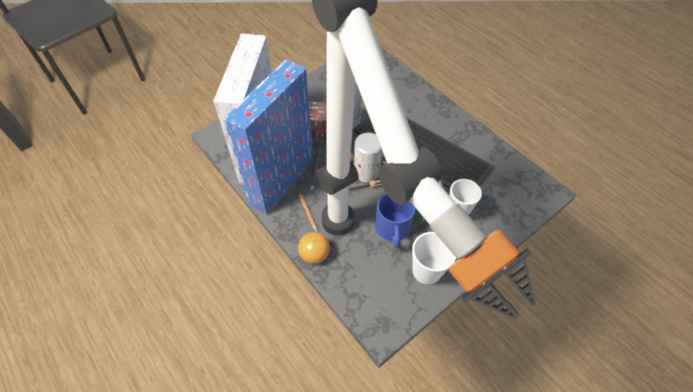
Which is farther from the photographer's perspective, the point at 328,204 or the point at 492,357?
the point at 492,357

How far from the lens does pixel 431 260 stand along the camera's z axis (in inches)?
40.92

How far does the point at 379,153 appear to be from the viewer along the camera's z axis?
3.561 ft

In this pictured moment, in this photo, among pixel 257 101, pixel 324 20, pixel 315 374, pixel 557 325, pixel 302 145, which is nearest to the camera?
pixel 324 20

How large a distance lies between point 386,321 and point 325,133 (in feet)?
1.725

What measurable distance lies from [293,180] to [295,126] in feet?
0.572

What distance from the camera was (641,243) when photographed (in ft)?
7.067

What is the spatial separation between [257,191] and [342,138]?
31.3 cm

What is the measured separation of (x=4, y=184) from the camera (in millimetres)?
2310

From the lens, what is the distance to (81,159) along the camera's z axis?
7.886 feet

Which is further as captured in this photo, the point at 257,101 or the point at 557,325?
the point at 557,325

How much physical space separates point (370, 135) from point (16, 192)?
208.2 cm

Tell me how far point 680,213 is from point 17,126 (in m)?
3.368

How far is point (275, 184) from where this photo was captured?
1.073m

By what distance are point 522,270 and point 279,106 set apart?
0.568m

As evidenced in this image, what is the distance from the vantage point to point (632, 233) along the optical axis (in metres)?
2.184

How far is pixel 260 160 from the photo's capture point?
3.139 ft

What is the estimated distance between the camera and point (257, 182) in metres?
0.998

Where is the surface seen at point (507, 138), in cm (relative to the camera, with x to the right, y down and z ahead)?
(88.5, -31.8, 251.8)

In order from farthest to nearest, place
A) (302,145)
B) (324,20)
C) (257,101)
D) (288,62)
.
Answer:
(302,145), (288,62), (257,101), (324,20)

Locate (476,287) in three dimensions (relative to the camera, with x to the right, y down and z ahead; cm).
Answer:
(17.3, 12.1, 60.7)

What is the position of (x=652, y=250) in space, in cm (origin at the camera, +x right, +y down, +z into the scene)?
(143.0, 25.4, 213.5)

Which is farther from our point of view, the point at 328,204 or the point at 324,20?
the point at 328,204
